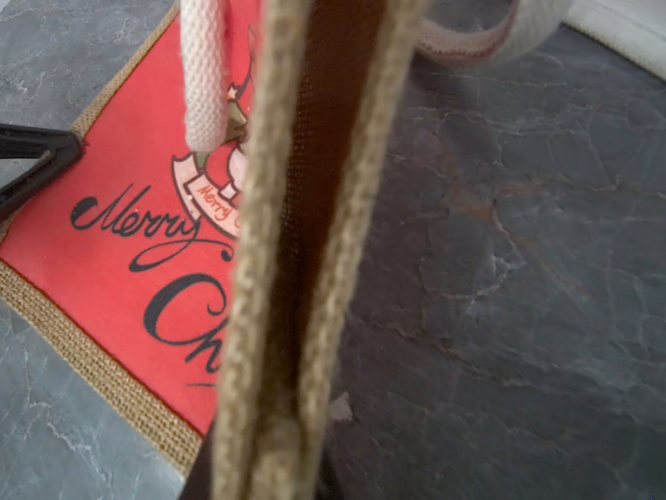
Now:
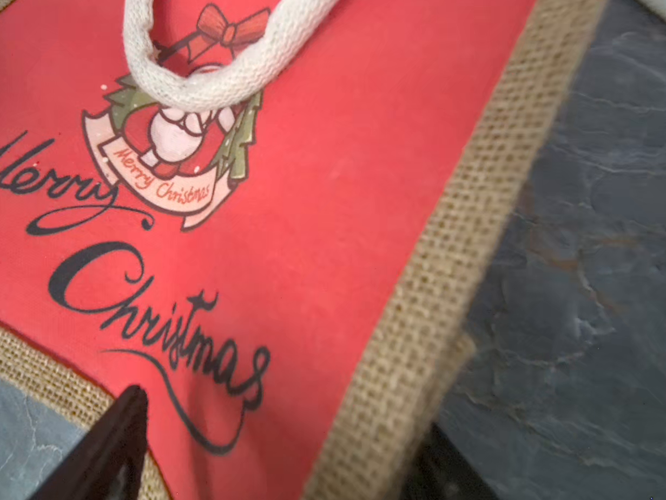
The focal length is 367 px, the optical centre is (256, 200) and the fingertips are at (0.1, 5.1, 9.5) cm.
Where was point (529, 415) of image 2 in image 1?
[453, 344]
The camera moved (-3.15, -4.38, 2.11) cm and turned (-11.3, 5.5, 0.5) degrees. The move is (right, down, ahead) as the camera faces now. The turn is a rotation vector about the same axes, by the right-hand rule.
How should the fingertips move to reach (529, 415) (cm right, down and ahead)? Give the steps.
In image 1: (453, 344)
Lens distortion: small
Corrected for the turn = (453, 344) rotated by (11.3, -5.5, -0.5) degrees = (402, 260)
Shift in y = 260 - 415 = -155 px
Pixels from centre = 260 - 200 = 60 px
Depth = (focal length * move down - pixels from centre * move ahead) / shift = (367 * (-4.38) - 60 * 2.11) / (-155) = (-1607.46 - 126.6) / (-155) = -1734.06 / (-155) = 11.2 cm
Right of the camera ~ 8.4 cm
Down from the camera ~ 6.2 cm
From the fingertips = (right, down, depth) - fingertips = (8.4, 6.2, 11.2) - (0.1, 5.1, 9.5) = (8.3, 1.1, 1.7) cm
Between the fingers? no
